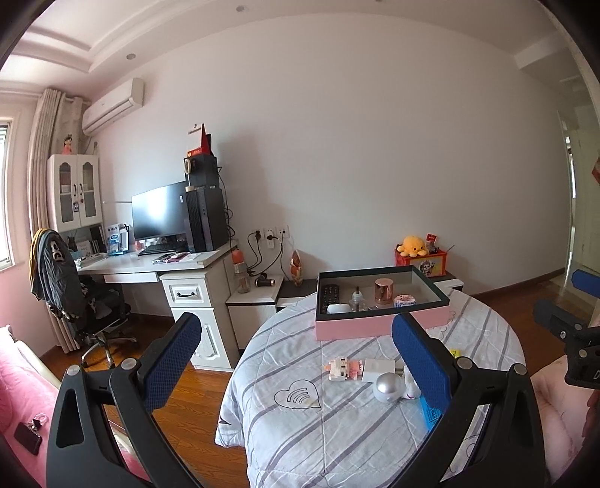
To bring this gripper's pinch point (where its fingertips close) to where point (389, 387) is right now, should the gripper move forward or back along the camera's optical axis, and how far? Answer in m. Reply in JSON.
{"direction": "forward", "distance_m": 0.111}

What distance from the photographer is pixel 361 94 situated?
132.4 cm

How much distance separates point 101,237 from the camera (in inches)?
66.90

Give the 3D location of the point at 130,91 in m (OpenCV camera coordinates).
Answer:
(-1.404, -1.333, 1.258)

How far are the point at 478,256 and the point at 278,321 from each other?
6.048ft

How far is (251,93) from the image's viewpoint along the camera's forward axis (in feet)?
4.54

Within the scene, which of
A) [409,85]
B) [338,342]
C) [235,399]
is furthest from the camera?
[409,85]

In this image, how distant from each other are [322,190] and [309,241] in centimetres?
35.9

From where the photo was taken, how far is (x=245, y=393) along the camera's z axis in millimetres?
307

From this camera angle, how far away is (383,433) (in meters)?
0.20

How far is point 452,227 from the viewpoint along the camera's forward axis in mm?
1456

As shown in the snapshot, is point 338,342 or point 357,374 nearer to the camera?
point 357,374

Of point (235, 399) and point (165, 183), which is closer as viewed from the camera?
point (235, 399)

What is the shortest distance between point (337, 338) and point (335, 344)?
0.02 metres

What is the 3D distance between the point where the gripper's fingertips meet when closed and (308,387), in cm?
25.0

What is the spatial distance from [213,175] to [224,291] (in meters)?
0.73

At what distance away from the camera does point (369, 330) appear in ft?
1.35

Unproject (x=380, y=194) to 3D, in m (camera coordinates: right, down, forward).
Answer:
(0.580, -0.360, 1.465)

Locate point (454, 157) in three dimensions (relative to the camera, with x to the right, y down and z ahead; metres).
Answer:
(1.209, -0.679, 1.344)

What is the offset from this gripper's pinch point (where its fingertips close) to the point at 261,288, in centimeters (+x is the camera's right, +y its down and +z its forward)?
(-21.0, 22.7, 130.8)

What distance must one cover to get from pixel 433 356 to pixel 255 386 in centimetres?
32.5

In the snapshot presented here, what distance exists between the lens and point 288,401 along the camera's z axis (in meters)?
0.28

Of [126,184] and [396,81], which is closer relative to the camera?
[396,81]

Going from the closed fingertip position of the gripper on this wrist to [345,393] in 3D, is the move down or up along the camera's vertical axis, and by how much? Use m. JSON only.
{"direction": "down", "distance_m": 0.178}

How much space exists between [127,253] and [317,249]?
1.63 meters

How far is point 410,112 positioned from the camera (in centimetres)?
131.3

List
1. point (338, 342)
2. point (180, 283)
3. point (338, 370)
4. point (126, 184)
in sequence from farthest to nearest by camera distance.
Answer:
point (126, 184) > point (180, 283) > point (338, 342) > point (338, 370)
